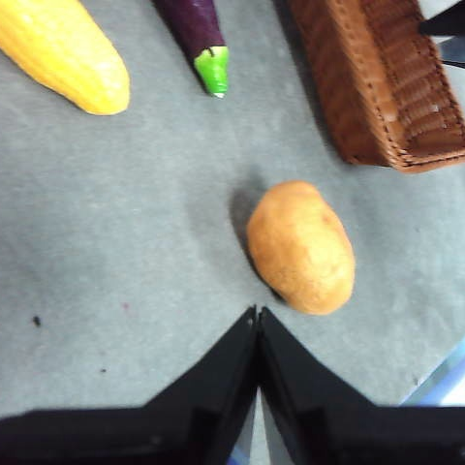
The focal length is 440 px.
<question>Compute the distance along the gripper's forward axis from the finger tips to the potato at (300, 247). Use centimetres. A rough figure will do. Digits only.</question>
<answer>13</answer>
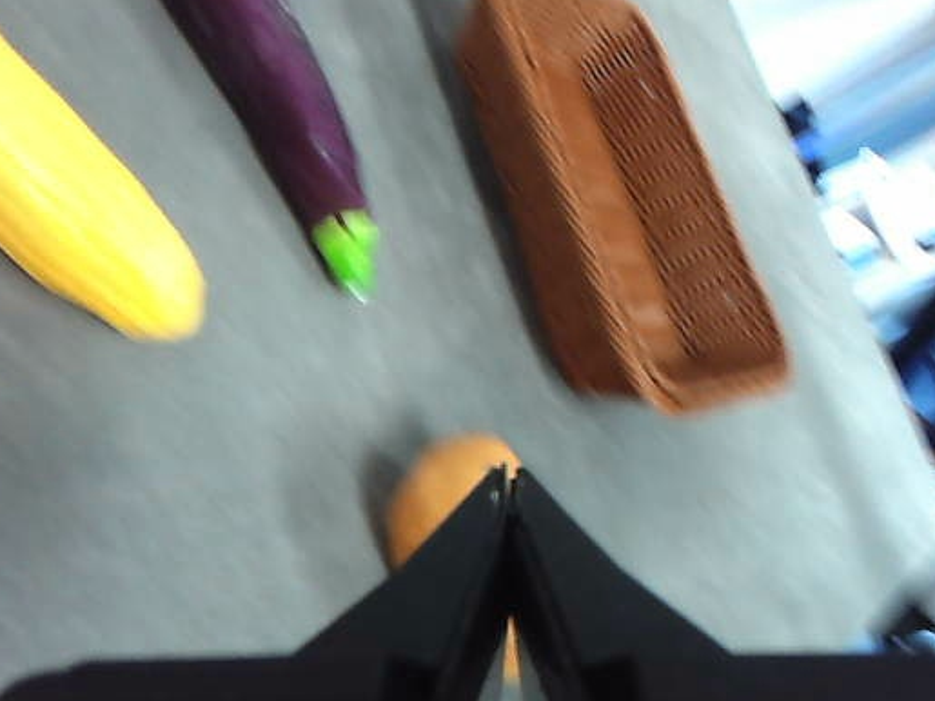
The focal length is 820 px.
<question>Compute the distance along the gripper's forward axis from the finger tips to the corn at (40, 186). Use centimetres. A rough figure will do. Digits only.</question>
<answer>12</answer>
